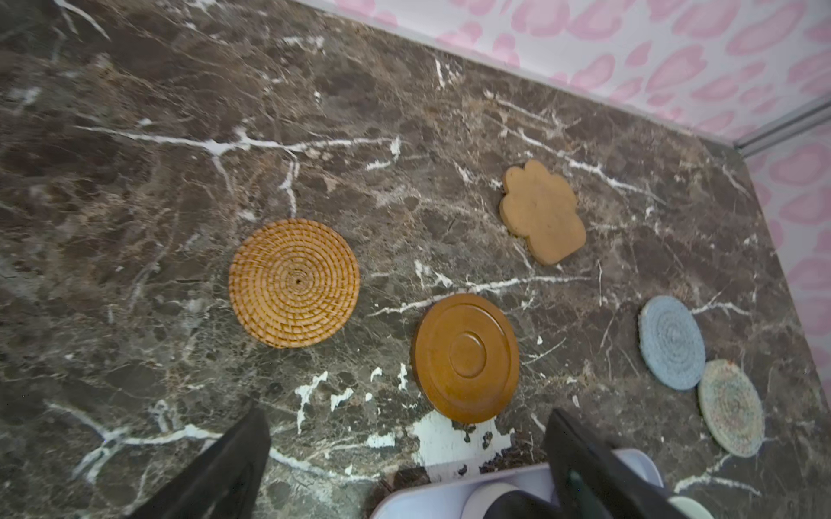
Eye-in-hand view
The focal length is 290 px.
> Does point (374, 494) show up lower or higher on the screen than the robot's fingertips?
Lower.
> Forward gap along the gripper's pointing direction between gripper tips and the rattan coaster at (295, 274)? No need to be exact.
16 centimeters.
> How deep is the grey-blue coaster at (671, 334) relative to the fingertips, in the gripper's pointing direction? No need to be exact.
22 centimeters.
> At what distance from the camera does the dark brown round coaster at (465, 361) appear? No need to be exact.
28 centimeters.
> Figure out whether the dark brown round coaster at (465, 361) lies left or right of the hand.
Right.
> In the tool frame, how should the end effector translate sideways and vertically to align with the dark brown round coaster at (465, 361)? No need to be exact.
6 centimeters right and 12 centimeters down.
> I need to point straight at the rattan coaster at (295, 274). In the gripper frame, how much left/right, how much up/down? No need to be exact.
9 centimeters left and 4 centimeters down.
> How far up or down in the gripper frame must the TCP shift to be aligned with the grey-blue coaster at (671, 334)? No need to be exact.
15 centimeters down.
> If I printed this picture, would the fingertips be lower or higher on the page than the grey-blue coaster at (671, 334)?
Lower.
